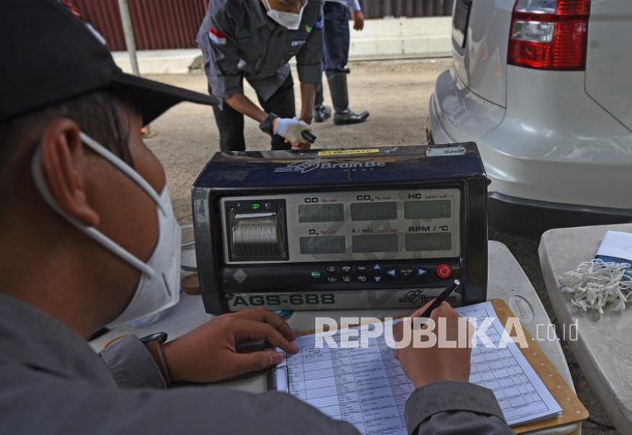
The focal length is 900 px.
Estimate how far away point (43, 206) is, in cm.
97.5
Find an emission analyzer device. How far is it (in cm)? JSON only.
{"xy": [341, 228], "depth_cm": 126.4}
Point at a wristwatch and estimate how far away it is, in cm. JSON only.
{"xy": [158, 353], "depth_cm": 119.6}
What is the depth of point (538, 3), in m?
1.74
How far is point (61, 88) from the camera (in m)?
0.97
